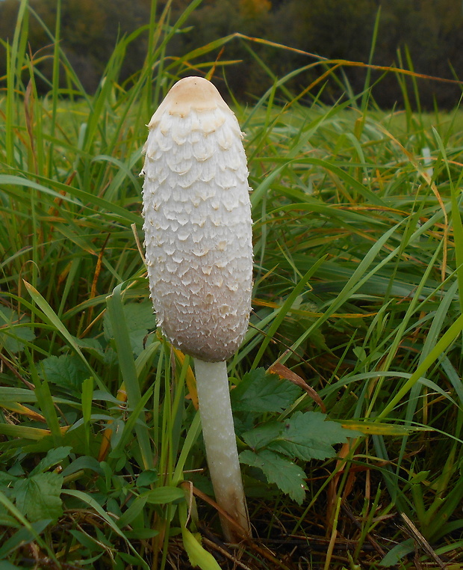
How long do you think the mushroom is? 18.4 cm.
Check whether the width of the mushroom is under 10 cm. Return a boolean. True
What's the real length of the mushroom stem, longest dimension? 8.3 cm.
